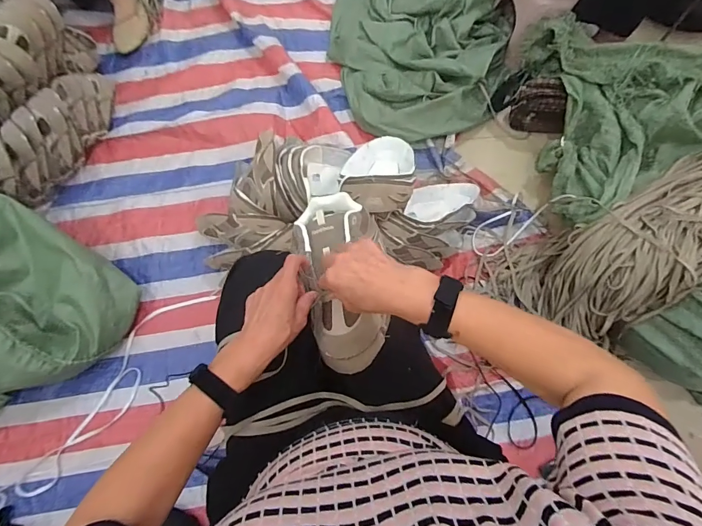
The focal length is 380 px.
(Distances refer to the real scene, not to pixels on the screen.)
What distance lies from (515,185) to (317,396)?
30.44 inches

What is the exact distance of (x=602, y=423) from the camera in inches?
11.54

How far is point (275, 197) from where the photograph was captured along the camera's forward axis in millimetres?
858

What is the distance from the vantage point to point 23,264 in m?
0.816

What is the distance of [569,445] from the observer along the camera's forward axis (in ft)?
0.963

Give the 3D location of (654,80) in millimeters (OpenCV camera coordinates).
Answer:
(643, -387, 815)

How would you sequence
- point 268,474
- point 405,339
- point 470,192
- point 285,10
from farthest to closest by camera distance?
point 285,10 → point 470,192 → point 405,339 → point 268,474

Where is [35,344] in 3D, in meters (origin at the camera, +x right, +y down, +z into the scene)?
(-0.590, 0.153, 0.718)

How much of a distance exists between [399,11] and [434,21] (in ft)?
0.345

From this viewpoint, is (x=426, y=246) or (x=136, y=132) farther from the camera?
(x=136, y=132)

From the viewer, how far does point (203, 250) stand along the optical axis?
943mm

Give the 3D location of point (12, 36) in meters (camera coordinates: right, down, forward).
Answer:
(-0.724, -0.485, 0.823)

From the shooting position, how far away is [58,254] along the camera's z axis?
830 mm

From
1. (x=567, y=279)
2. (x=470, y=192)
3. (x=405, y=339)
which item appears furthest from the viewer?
(x=470, y=192)

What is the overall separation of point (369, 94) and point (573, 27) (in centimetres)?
50.1

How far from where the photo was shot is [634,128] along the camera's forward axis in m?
0.815

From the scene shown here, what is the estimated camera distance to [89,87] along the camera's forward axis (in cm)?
101.2

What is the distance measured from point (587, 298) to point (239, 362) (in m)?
0.678

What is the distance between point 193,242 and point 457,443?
74.6cm

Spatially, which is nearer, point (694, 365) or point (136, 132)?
point (694, 365)

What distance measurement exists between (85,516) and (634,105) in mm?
1138

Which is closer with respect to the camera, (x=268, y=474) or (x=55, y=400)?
(x=268, y=474)

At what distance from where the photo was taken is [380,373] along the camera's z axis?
590 mm
